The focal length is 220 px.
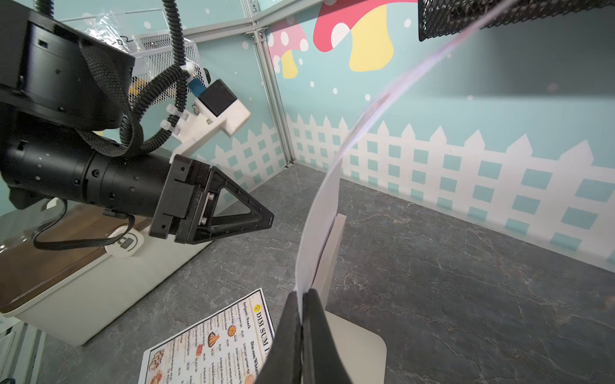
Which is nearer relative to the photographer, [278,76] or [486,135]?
[486,135]

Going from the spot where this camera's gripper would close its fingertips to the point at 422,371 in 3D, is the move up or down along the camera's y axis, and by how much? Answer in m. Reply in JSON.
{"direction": "down", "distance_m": 0.164}

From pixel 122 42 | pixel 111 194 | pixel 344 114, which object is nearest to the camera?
pixel 111 194

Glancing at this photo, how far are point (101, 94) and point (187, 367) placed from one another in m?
0.363

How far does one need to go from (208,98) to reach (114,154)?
91mm

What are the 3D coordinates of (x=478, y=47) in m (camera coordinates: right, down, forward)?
(0.273, -0.199, 0.332)

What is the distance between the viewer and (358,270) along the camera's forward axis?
1.293 feet

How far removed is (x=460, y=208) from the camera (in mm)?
469

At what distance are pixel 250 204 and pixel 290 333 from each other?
0.157 metres

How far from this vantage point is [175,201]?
0.172 metres

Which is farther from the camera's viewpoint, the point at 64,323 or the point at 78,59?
the point at 64,323

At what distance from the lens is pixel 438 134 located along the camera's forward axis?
0.433 meters

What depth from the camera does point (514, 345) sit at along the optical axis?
268mm

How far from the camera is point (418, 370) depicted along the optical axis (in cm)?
26.8

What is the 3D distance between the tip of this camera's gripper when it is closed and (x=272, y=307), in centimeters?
32.0

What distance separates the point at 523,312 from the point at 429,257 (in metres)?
0.125

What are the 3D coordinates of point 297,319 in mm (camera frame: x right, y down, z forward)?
(-2, 45, 77)

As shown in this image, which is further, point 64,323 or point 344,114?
point 344,114

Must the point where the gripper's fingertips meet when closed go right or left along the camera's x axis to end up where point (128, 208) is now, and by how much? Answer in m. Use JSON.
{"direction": "left", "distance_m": 0.152}

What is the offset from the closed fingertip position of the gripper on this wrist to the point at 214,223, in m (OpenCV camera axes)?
(-0.084, -0.017, 0.109)

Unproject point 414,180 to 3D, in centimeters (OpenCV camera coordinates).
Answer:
(27.0, -1.4, 52.0)

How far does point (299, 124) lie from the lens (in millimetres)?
730

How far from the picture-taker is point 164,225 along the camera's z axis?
0.169m

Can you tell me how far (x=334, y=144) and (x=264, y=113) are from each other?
0.268m

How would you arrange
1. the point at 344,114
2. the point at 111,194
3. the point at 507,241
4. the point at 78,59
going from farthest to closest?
1. the point at 344,114
2. the point at 507,241
3. the point at 111,194
4. the point at 78,59

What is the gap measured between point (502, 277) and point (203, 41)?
76.5cm

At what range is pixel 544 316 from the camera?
0.929 feet
